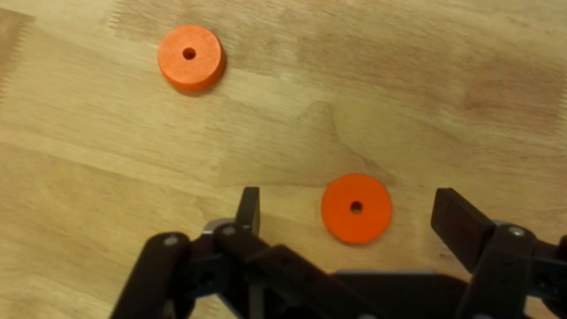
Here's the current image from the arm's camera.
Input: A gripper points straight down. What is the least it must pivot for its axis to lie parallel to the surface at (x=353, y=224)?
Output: Around 86 deg.
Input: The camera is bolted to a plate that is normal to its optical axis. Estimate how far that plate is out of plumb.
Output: Around 83 deg.
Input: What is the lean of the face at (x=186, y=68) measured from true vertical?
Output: Around 88 deg.
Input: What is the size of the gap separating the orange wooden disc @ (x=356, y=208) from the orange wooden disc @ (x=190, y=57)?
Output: Around 0.086 meters.
